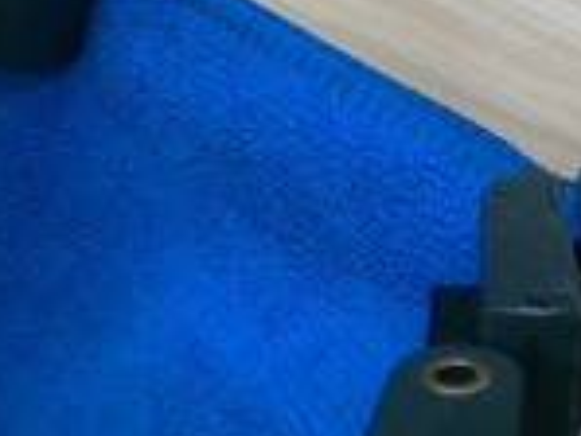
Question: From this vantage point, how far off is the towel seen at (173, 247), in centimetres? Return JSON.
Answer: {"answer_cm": 13.8}

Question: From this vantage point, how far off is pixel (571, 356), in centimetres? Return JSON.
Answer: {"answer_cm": 7.0}

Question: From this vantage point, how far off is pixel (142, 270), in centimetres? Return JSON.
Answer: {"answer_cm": 14.4}

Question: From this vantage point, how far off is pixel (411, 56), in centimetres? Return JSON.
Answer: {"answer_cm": 29.8}

